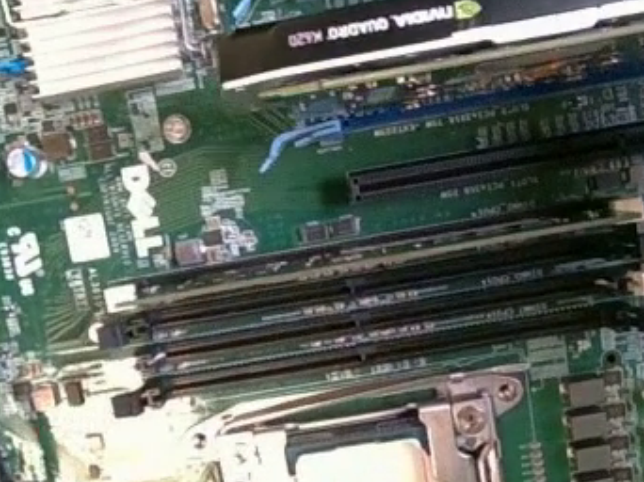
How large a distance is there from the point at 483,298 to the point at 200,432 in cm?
9.3

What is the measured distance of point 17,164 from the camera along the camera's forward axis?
0.206 metres

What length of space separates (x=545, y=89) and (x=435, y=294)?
6.5 cm

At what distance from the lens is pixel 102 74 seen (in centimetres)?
20.2

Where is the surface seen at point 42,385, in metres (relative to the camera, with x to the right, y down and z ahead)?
(-0.085, 0.044, 0.219)

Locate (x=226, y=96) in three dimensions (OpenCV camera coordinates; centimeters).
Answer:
(-2.0, -3.0, 15.7)

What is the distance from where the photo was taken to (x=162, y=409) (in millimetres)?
221

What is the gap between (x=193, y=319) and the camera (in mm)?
215

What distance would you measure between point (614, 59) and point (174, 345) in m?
0.137

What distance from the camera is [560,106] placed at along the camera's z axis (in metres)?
0.216

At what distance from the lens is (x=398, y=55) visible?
14.5 cm

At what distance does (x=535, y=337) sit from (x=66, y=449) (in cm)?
14.6

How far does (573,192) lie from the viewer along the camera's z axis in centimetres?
21.8

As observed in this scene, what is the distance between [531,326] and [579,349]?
0.017 meters

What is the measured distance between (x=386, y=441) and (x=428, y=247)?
0.058 metres

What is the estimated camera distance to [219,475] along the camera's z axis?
0.222 m

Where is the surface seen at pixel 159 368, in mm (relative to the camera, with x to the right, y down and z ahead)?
(-48, 38, 215)

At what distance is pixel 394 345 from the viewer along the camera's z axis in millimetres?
217
